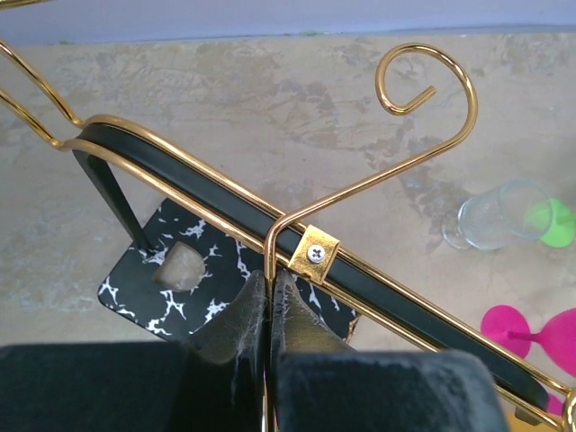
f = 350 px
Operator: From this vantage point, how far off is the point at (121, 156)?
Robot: around 12.8 centimetres
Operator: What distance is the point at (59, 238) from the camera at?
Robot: around 38.9 centimetres
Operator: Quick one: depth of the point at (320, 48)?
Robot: around 51.1 centimetres
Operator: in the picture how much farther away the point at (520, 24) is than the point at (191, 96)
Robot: around 14.1 centimetres
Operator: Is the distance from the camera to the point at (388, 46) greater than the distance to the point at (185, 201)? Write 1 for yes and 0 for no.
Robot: 1
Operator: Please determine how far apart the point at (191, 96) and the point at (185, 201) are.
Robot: around 37.1 centimetres
